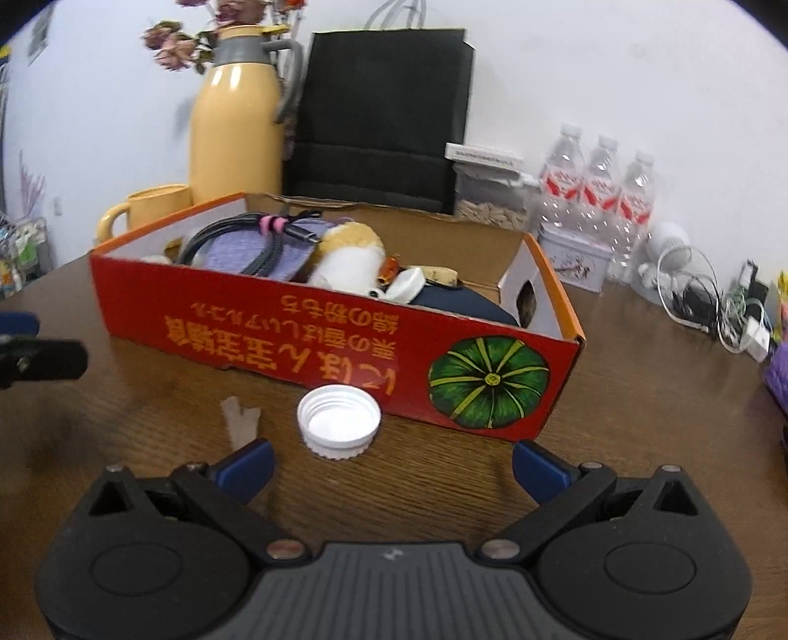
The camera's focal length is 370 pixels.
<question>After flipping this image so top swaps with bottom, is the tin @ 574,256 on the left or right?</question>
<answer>right</answer>
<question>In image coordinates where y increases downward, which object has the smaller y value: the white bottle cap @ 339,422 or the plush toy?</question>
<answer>the plush toy</answer>
